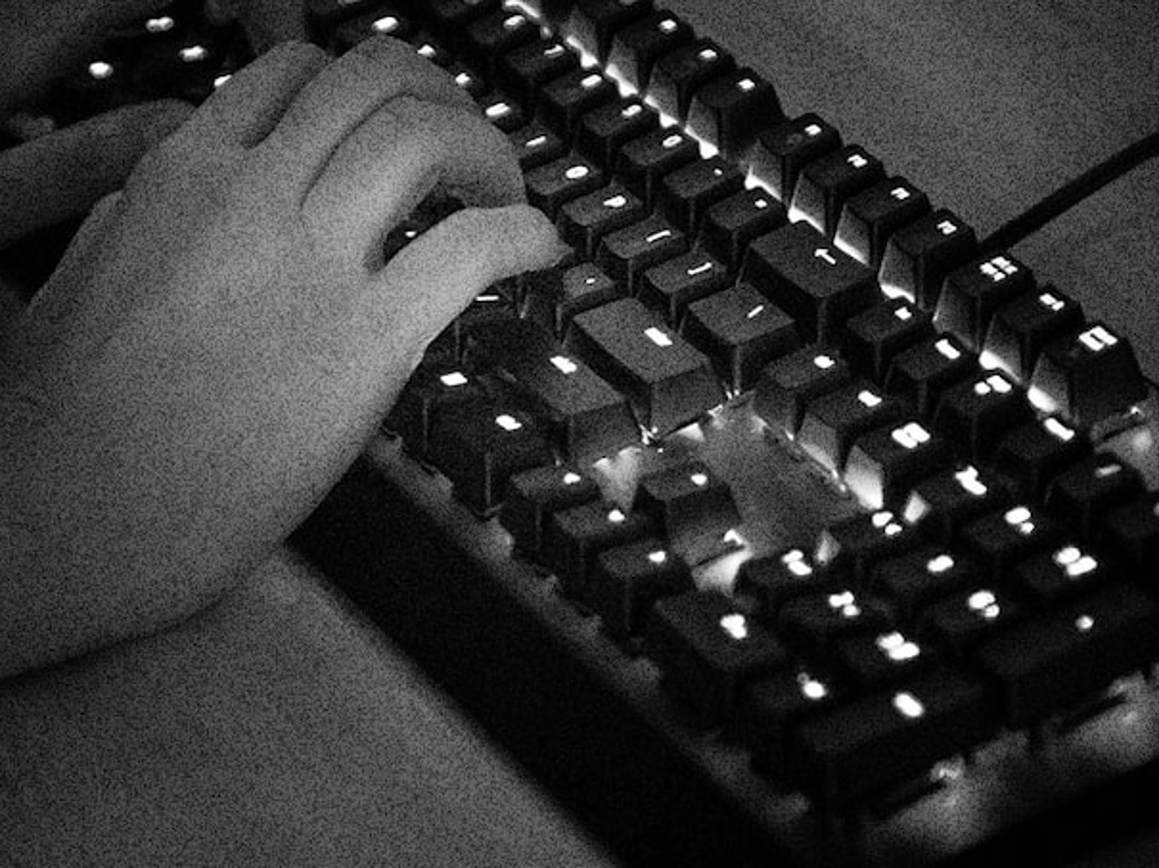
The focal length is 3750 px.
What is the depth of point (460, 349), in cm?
68.7
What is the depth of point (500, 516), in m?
0.654
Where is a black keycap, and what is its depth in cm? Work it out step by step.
Location: (889, 738)
Endpoints: (794, 776), (989, 696)
Size in the image = sqrt((989 - 794)**2 + (776 - 696)**2) = 211 px
Real size ~ 3.4 cm
Depth = focal length * real size / size in the image = 3750 * 3.4 / 211 = 60.4 cm
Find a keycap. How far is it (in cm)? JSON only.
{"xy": [1073, 652], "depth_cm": 60.5}
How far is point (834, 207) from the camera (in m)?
0.698
